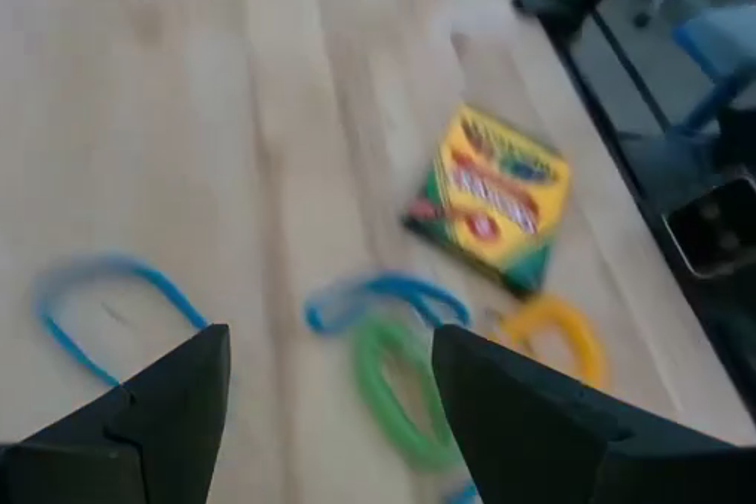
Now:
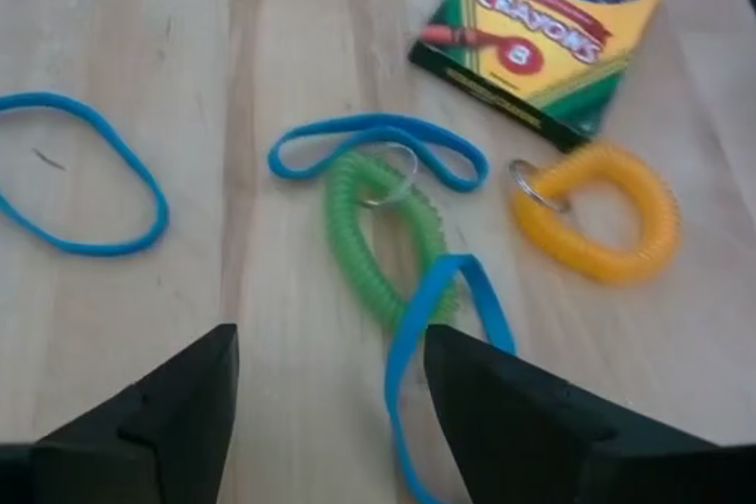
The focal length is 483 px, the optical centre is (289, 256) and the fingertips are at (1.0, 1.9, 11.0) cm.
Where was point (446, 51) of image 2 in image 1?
[431, 223]
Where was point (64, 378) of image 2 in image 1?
out of view
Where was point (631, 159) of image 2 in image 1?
[568, 308]
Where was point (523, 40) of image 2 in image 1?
[484, 214]
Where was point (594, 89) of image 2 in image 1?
[535, 253]
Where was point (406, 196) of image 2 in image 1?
[415, 345]
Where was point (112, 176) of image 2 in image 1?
[174, 331]
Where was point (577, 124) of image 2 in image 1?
[527, 280]
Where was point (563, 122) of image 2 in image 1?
[517, 279]
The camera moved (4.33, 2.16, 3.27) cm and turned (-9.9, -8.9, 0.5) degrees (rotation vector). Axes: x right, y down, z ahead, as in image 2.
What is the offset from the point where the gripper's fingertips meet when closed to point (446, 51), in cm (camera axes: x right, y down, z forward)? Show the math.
Match in image 1: (431, 223)
Lens distortion: small
Without the rotation = (431, 223) rotated by (9.9, 8.9, -0.5) degrees = (522, 131)
Shift in y = 131 - 51 = 80 px
Pixels from centre = 131 - 256 = -125 px
Depth = (focal length * move down - pixels from centre * move ahead) / shift = (483 * 2.16 - (-125) * 3.27) / 80 = (1043.28 - (-408.75)) / 80 = 1452.03 / 80 = 18.2 cm
Right of the camera = (x - centre x) * depth / focal length = (446 - 289) * 18.2 / 483 = 5.9 cm
Down from the camera = (y - centre y) * depth / focal length = (51 - 256) * 18.2 / 483 = -7.7 cm
Offset = (right, down, depth) - fingertips = (5.9, -7.7, 18.2) - (1.0, 1.9, 11.0) = (4.9, -9.6, 7.2) cm
Would closing now pinch that exact spot? no
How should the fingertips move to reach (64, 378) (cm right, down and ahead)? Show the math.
Match in image 1: out of view, so can't triangulate
Estimated depth ~ 13.1 cm
Right of the camera = (x - centre x) * depth / focal length = (64 - 289) * 13.1 / 483 = -6.1 cm
Down from the camera = (y - centre y) * depth / focal length = (378 - 256) * 13.1 / 483 = 3.3 cm
Offset = (right, down, depth) - fingertips = (-6.1, 3.3, 13.1) - (1.0, 1.9, 11.0) = (-7.1, 1.4, 2.1) cm
Would closing now pinch that exact spot? no
